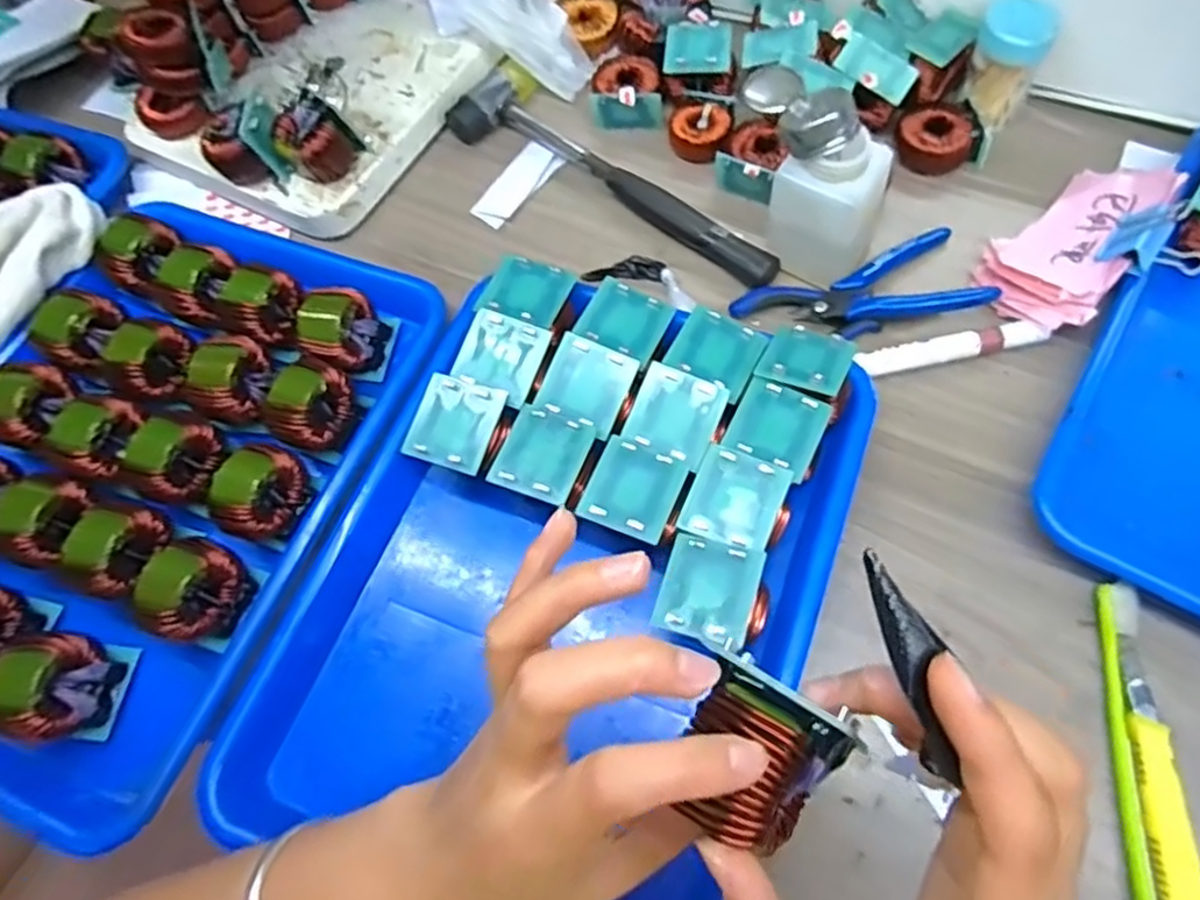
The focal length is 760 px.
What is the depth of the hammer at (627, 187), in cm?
52.0
